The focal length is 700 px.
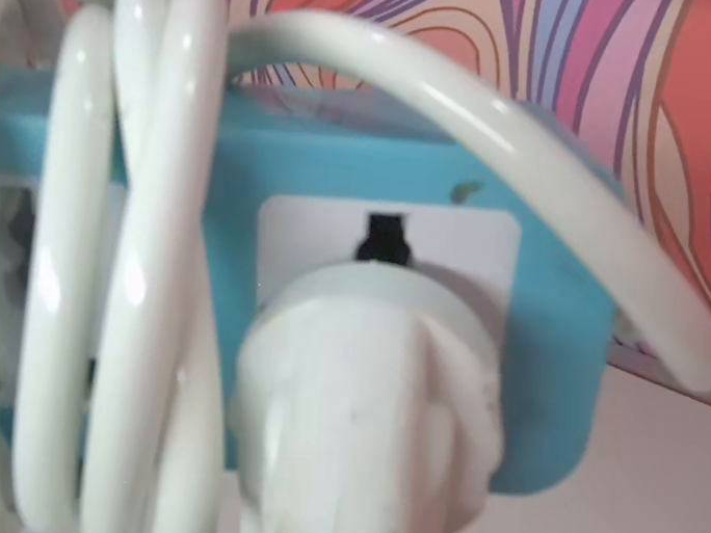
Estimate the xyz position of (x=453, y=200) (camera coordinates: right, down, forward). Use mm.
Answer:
(13, -8, 93)

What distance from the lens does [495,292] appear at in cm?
9.7

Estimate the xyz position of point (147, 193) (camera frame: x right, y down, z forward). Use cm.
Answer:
(-2.3, -0.8, 7.6)

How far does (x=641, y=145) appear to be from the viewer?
48.6 centimetres

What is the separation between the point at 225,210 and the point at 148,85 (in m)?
0.019

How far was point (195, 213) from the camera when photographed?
79 millimetres

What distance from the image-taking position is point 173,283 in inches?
3.04

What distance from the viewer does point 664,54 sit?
1.449ft

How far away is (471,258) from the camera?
9.6cm

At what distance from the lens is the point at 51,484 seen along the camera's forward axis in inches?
3.23

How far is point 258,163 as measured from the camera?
91 millimetres

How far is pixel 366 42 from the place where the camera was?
8.8cm

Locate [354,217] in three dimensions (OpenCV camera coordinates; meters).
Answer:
(0.000, -0.006, 0.094)
